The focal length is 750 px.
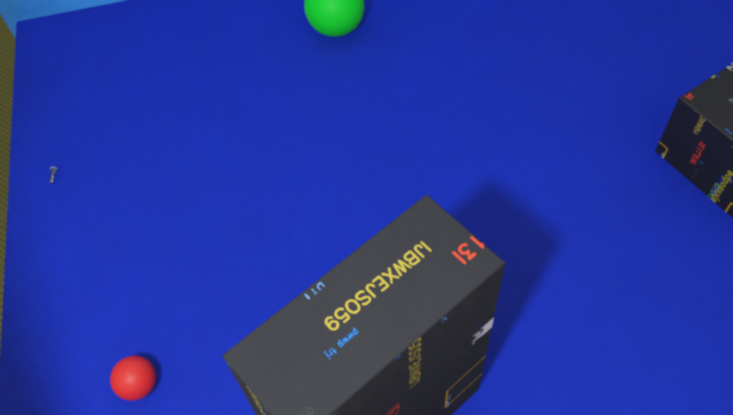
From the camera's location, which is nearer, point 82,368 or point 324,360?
point 324,360

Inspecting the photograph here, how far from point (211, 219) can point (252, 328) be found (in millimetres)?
117

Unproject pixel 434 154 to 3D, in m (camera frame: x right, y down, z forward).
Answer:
(0.063, -0.049, 0.696)

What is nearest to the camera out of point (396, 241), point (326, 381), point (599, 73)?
point (326, 381)

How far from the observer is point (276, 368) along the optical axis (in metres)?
0.38

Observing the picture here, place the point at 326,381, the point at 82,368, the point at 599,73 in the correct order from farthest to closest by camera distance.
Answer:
1. the point at 599,73
2. the point at 82,368
3. the point at 326,381

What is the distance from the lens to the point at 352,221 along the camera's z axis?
0.66 m

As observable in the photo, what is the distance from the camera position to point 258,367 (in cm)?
37.6

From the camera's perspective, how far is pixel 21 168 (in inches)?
28.08

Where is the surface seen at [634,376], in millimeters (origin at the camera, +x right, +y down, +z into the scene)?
(205, 129, 571)

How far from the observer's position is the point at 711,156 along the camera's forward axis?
2.045 feet

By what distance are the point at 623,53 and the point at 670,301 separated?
0.27m

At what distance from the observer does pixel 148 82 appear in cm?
76.4

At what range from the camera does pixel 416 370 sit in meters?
0.42

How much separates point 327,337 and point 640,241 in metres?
0.36

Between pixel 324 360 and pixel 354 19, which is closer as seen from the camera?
pixel 324 360

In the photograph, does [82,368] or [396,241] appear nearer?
[396,241]

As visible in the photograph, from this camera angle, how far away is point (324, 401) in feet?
1.20

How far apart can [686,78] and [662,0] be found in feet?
0.36

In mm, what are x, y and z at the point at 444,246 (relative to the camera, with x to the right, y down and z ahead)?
(43, 21, 408)

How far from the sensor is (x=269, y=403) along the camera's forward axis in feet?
1.20

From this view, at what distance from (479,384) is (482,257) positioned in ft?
0.62
